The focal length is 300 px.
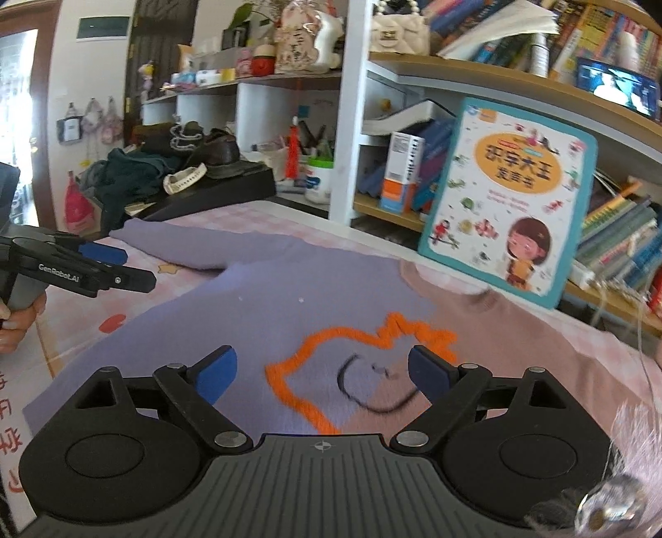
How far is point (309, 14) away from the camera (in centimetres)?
44.9

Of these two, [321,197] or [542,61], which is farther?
[321,197]

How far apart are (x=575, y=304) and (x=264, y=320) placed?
460 mm

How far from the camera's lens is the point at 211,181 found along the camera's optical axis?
0.61 m

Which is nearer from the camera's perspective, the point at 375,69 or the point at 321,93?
the point at 375,69

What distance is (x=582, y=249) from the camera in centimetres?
37.3

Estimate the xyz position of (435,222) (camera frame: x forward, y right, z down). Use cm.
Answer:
(46.7, 18.4, -8.4)

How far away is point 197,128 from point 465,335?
2.850 ft

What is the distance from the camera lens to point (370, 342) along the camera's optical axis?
0.27 metres

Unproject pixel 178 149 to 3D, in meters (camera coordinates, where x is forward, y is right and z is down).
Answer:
(0.660, -0.349, -0.309)

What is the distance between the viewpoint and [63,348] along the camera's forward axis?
21.1 centimetres

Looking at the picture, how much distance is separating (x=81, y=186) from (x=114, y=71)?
202.9cm

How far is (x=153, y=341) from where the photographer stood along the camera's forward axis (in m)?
0.23

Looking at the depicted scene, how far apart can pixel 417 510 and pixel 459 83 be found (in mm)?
632

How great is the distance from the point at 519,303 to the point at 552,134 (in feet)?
0.89

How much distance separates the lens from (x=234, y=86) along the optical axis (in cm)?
81.2

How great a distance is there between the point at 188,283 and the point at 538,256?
1.575ft

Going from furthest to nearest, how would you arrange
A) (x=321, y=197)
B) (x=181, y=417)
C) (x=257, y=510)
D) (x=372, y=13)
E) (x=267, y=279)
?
(x=321, y=197) > (x=372, y=13) > (x=267, y=279) > (x=181, y=417) > (x=257, y=510)

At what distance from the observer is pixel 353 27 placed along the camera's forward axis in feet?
1.38

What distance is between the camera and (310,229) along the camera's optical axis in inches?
21.29

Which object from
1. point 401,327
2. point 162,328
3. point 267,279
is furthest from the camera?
point 267,279

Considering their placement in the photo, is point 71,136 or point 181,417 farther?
point 71,136

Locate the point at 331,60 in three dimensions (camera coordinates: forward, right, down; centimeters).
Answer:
(51.2, 2.3, -43.0)
